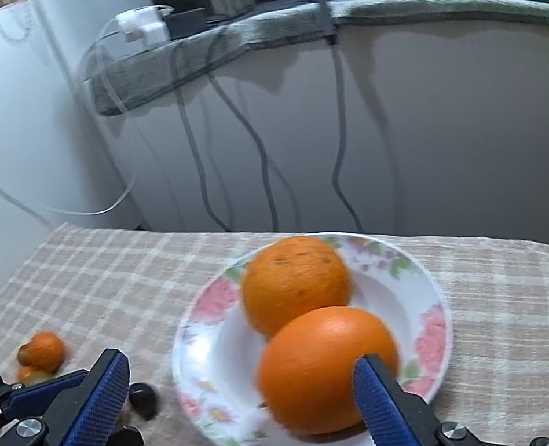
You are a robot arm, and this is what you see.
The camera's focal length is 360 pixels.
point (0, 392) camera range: 137 millimetres.
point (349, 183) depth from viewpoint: 501 millimetres.
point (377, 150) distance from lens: 455 millimetres.
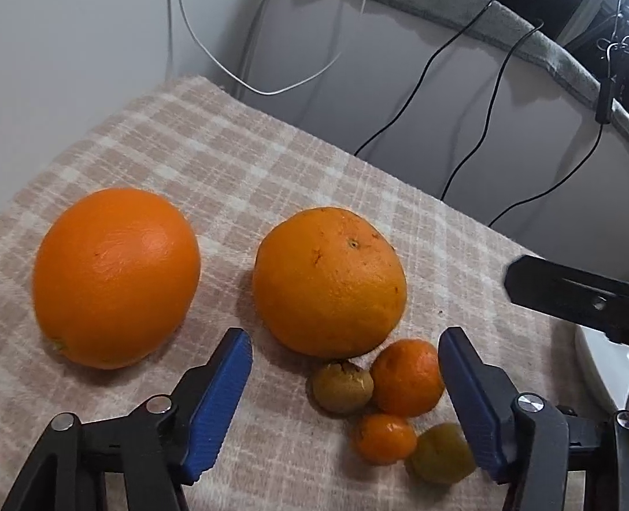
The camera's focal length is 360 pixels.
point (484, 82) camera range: 378 millimetres.
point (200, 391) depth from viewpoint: 85 millimetres.
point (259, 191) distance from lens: 229 millimetres.
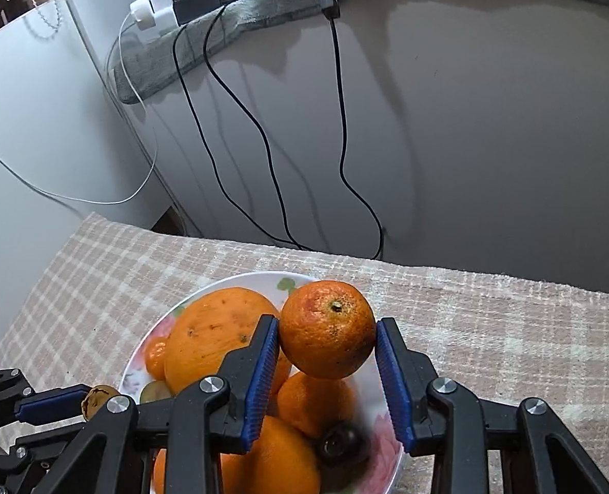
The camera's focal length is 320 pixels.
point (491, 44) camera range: 201 millimetres.
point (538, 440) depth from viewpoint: 47 millimetres.
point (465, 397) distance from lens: 68 millimetres.
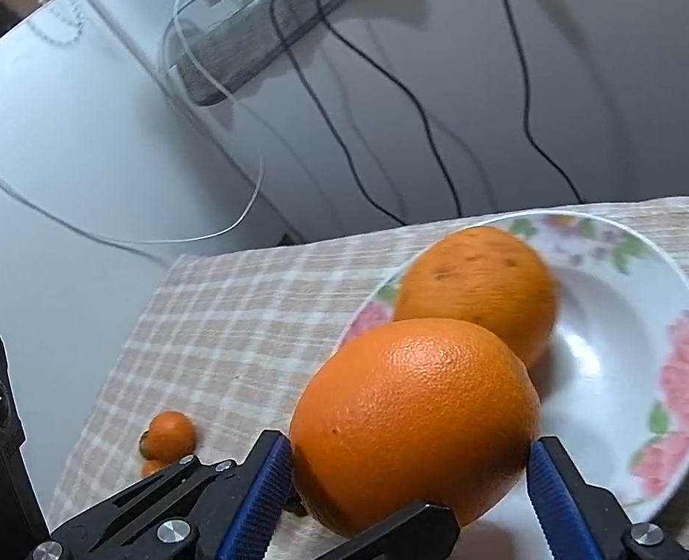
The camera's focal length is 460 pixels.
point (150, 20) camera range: 528 millimetres.
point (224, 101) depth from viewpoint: 552 millimetres.
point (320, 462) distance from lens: 109 millimetres.
